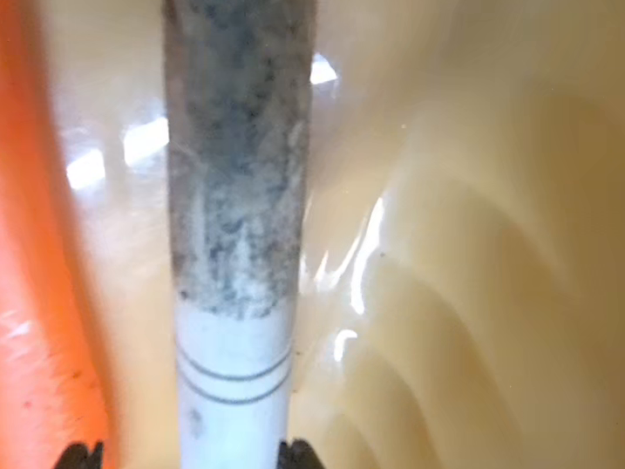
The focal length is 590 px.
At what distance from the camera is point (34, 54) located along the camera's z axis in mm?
89

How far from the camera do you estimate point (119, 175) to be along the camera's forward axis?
108 mm

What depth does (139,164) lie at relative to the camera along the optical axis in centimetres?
10.7

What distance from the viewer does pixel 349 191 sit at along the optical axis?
119 mm

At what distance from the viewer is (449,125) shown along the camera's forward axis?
10.9cm

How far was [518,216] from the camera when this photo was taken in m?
0.106

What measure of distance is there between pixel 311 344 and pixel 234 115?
74mm

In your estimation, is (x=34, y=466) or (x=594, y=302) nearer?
(x=594, y=302)

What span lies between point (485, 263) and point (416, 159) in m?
0.020

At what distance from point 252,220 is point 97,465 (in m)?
0.054

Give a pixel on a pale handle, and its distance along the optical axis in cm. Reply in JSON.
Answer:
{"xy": [233, 255], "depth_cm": 9.5}

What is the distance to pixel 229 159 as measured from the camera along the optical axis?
85 mm

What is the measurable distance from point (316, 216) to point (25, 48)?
0.063 metres

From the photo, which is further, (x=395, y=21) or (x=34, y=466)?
(x=34, y=466)

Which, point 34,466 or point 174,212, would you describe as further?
point 34,466

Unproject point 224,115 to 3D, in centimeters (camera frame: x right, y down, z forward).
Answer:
(-1.2, -1.6, 8.1)

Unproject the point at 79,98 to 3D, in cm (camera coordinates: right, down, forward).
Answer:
(-4.1, -2.2, 9.6)

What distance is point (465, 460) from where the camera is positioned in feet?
0.395
